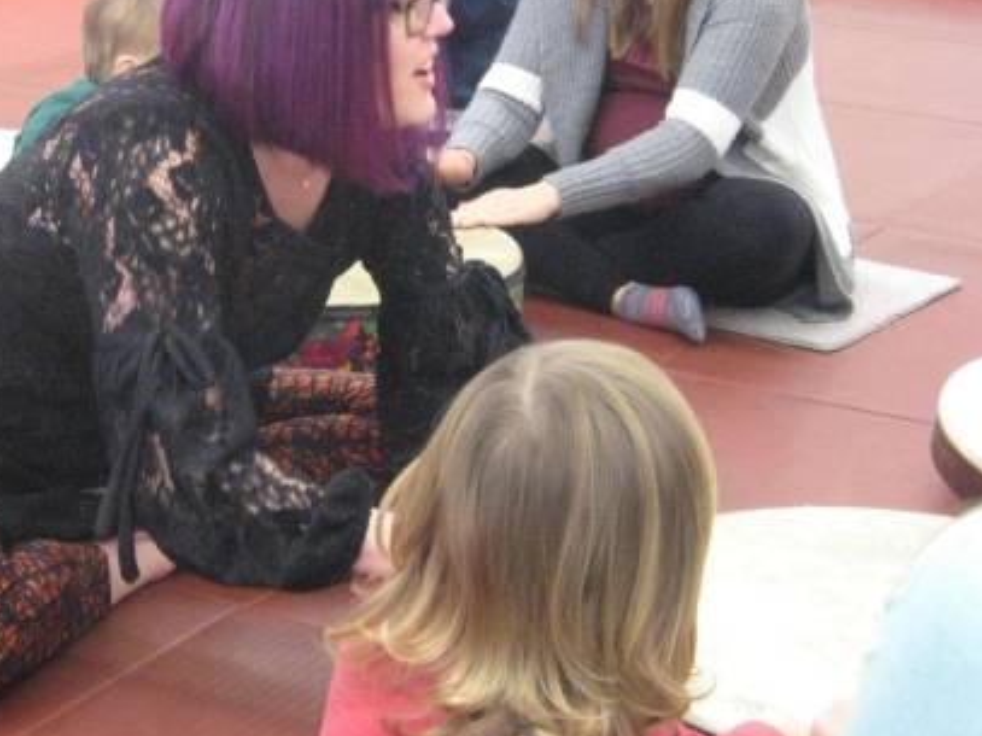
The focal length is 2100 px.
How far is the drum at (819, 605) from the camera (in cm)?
182.5
